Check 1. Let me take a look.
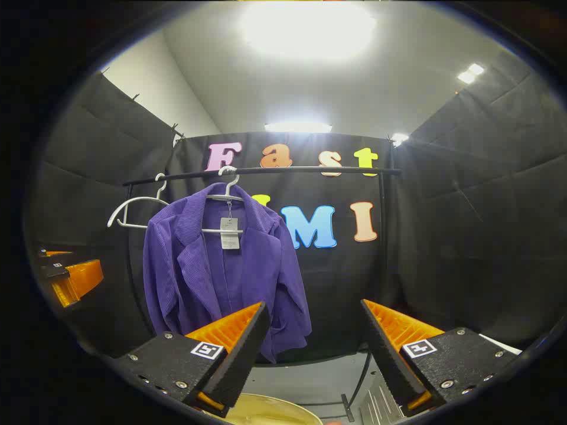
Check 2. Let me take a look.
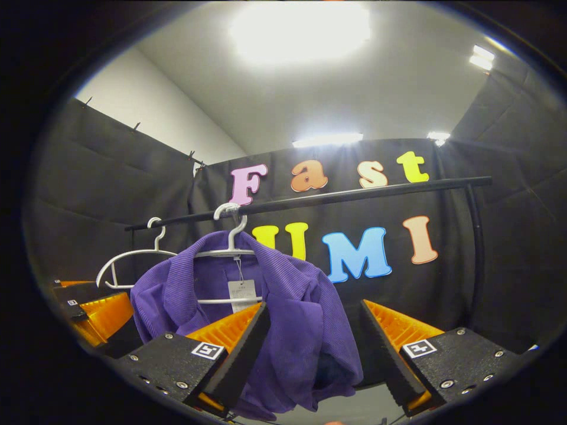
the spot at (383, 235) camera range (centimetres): 87.2
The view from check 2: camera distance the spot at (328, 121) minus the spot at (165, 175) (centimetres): 115.5
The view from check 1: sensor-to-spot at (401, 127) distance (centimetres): 239.6
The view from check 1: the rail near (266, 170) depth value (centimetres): 49.3
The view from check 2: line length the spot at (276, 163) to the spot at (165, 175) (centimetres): 79.2
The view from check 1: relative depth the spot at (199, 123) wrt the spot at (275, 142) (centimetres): 89.7
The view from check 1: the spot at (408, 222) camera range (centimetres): 96.6
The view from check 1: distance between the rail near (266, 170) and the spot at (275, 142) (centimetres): 94.9
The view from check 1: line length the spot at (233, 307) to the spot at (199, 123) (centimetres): 268.5
